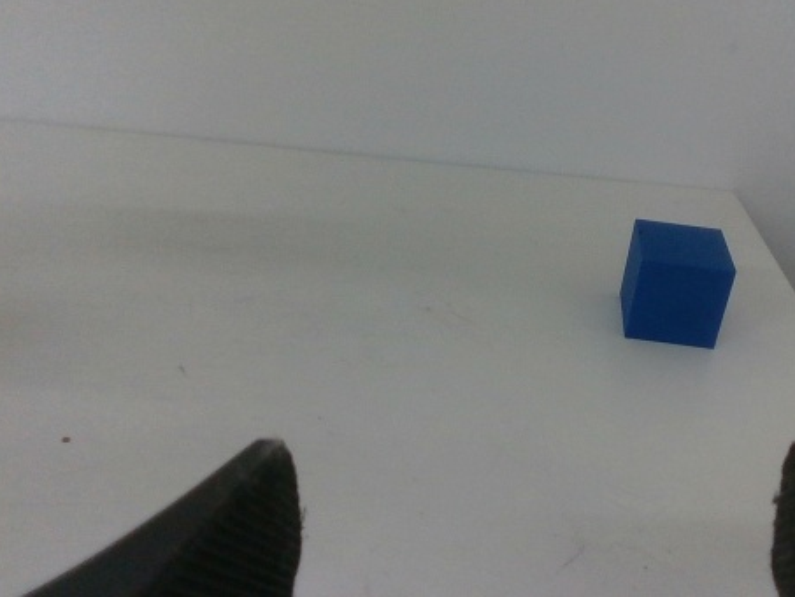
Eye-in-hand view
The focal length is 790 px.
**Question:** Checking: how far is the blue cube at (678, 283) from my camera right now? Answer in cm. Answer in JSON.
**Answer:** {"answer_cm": 43.2}

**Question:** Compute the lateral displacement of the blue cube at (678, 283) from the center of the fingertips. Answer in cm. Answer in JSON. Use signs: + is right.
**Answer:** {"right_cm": 8.9}

